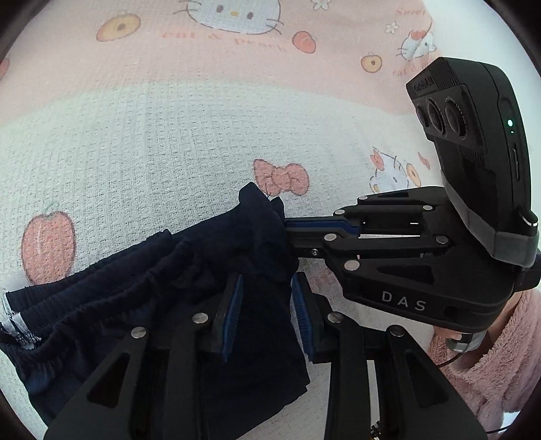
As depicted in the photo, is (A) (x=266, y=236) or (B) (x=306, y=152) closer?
(A) (x=266, y=236)

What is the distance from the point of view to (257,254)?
131 mm

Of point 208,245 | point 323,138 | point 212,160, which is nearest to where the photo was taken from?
point 208,245

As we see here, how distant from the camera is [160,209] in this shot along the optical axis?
0.139 m

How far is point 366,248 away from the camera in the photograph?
0.317 feet

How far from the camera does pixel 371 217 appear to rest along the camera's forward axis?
12.4cm

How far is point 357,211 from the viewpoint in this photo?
0.128 m

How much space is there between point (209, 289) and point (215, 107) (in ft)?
0.596

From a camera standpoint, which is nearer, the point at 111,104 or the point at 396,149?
the point at 111,104

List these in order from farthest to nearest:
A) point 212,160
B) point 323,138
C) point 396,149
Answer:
point 396,149 > point 323,138 > point 212,160

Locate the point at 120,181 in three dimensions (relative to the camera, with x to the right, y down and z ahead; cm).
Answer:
(-11.4, -3.5, 13.0)

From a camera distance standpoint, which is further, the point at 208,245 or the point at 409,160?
the point at 409,160

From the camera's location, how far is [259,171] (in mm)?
189

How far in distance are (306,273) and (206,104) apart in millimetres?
200

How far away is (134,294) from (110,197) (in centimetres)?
7.7

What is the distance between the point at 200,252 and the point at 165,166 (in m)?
0.081

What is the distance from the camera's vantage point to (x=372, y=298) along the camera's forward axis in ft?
0.288

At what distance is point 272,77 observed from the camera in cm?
25.8

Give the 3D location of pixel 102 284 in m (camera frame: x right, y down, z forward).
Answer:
(-0.098, 0.035, 0.092)

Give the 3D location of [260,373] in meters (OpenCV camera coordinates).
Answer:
(-0.004, 0.100, 0.116)

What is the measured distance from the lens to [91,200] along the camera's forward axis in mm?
115

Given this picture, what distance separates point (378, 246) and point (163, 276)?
12.2 cm

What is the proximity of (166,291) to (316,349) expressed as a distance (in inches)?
3.66
